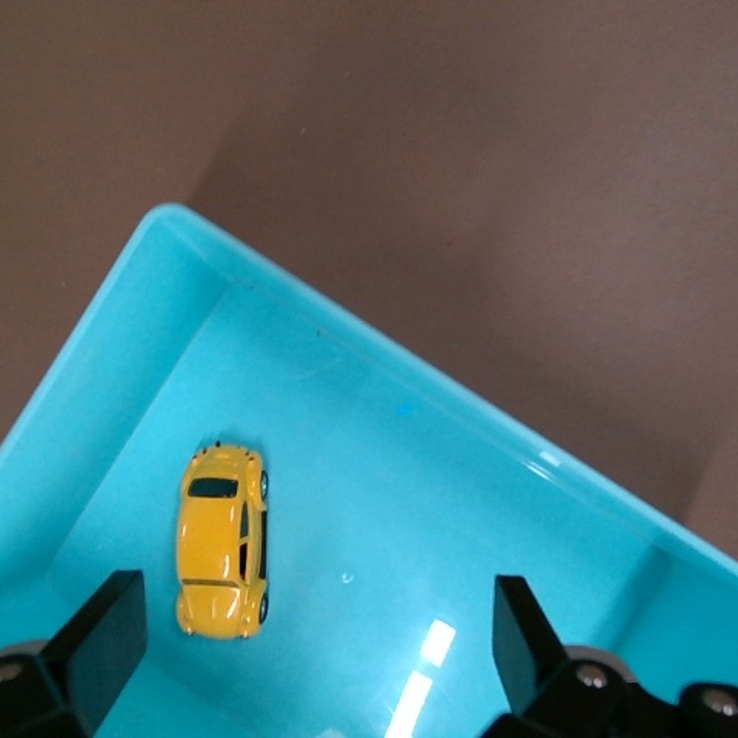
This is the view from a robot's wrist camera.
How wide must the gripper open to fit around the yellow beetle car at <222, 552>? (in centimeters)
5 centimeters
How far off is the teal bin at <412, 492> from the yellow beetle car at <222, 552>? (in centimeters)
11 centimeters
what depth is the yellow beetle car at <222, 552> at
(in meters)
0.31 meters
